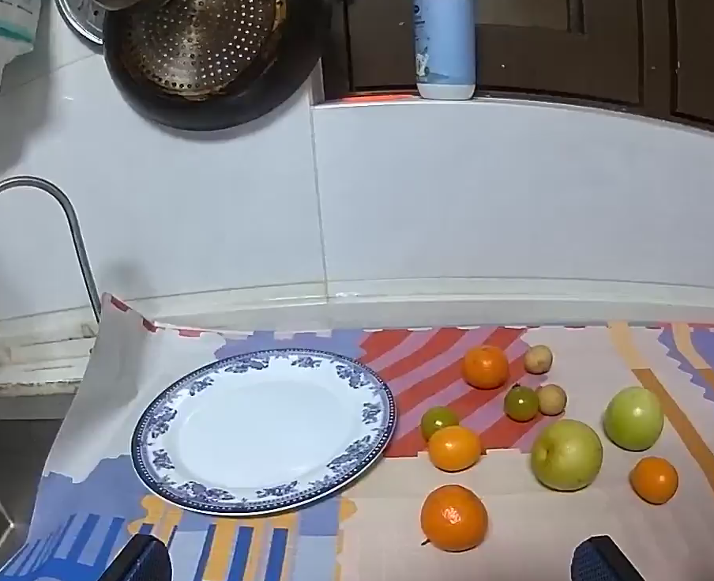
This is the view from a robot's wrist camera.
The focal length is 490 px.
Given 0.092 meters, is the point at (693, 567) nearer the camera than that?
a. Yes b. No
b. No
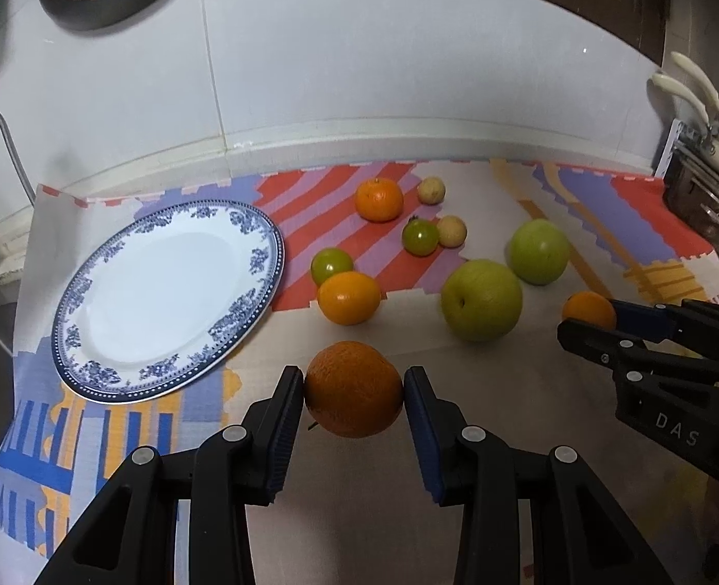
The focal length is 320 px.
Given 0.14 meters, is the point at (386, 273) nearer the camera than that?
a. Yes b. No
b. No
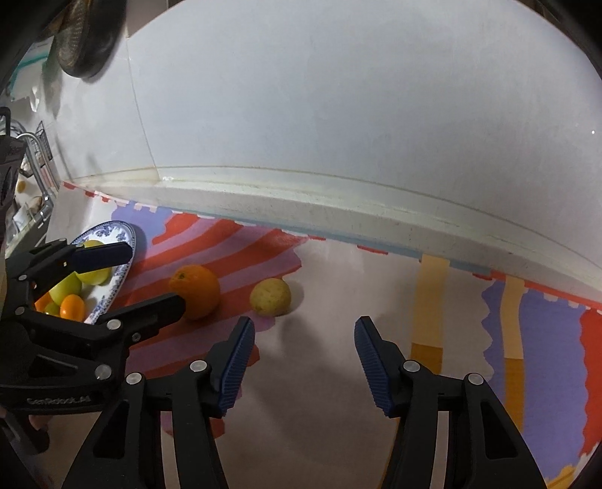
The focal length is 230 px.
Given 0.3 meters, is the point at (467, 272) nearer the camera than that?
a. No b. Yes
b. Yes
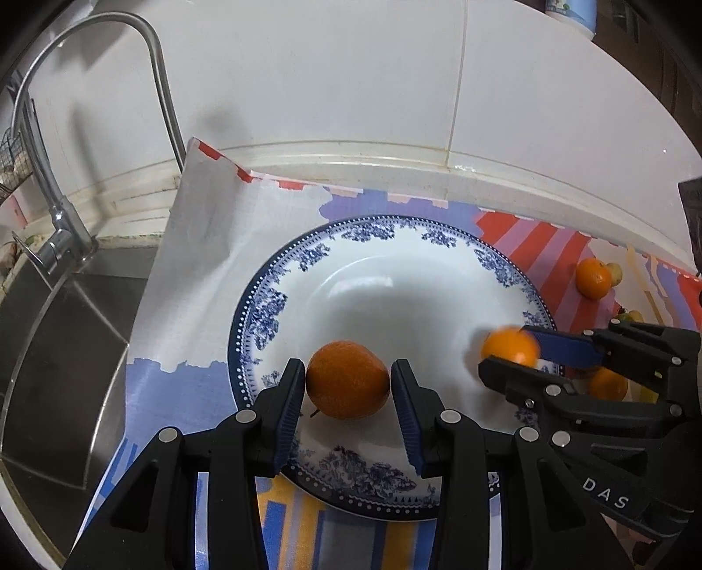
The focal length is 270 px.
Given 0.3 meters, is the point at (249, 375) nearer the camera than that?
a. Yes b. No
a. Yes
